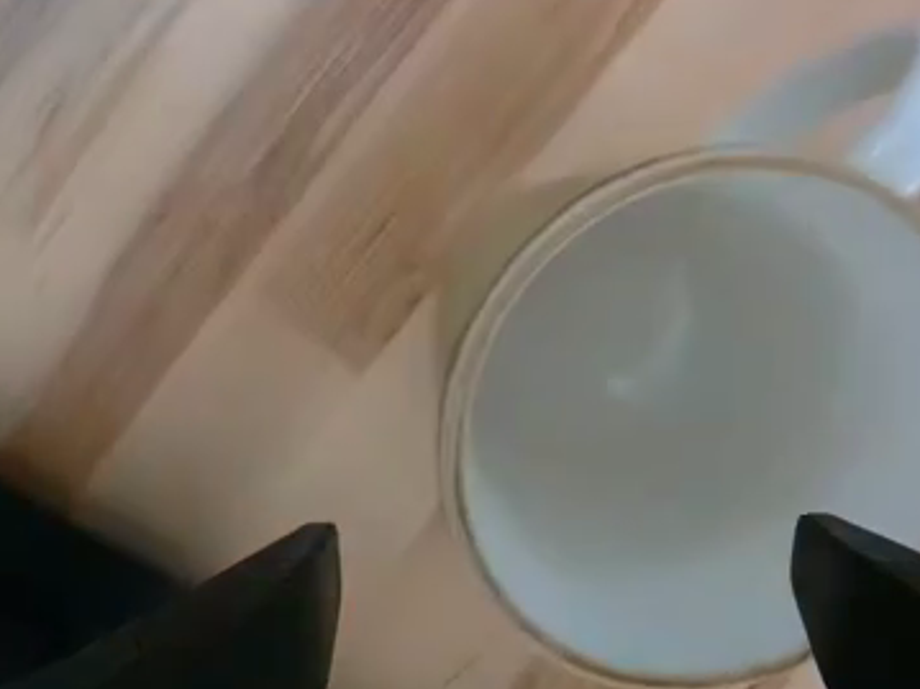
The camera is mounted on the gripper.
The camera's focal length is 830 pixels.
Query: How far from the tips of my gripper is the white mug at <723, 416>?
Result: Roughly 164 mm
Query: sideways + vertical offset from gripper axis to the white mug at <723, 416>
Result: 63 mm to the right, then 35 mm down
